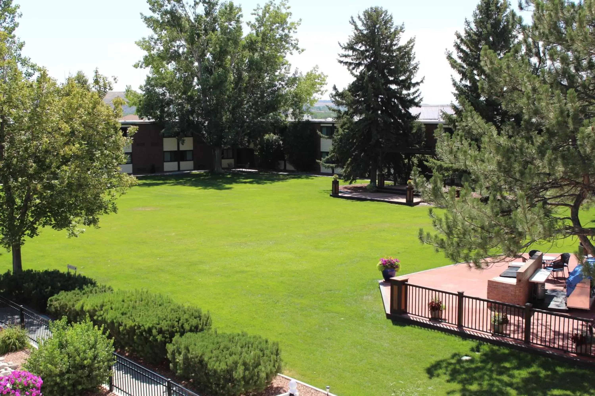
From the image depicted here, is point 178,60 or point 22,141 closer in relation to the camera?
point 22,141

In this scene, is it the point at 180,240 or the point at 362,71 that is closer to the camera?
the point at 180,240

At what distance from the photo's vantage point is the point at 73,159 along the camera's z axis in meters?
16.2

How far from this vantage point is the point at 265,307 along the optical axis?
50.3 feet

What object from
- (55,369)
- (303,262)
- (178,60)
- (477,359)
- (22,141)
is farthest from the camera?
(178,60)

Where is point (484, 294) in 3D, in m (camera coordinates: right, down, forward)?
(5.26, 2.72, 15.91)

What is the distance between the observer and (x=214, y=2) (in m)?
50.3

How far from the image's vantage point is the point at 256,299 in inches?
632

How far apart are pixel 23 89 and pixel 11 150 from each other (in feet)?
5.62

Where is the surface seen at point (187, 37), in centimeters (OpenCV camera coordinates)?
(-947, -1390, 4878)

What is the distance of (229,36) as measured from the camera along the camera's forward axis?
161 feet

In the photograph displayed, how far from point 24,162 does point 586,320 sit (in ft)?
48.0

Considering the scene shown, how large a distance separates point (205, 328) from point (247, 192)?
91.2ft

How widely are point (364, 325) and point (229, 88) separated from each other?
38.4 metres

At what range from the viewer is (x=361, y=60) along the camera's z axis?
39.7m

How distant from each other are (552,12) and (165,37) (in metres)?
42.6

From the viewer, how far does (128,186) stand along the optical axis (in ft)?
61.3

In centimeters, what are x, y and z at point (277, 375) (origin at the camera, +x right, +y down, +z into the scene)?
(-39, 351, 1114)

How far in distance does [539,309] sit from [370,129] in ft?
88.1

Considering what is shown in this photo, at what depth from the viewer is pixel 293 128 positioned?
53.0 metres

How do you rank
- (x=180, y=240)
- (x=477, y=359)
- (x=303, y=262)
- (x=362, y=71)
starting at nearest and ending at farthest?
(x=477, y=359) < (x=303, y=262) < (x=180, y=240) < (x=362, y=71)

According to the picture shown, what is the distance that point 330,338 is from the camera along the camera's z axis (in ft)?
43.4

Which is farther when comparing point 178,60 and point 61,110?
point 178,60
